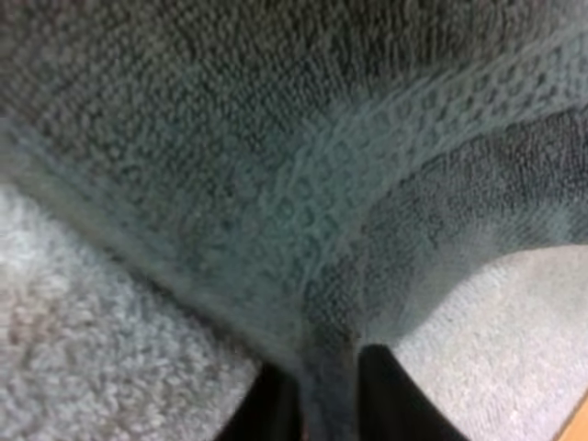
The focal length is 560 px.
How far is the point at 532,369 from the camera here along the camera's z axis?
0.210m

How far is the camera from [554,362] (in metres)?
0.223

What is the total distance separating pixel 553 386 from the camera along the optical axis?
22.7cm

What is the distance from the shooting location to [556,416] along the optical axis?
236 mm
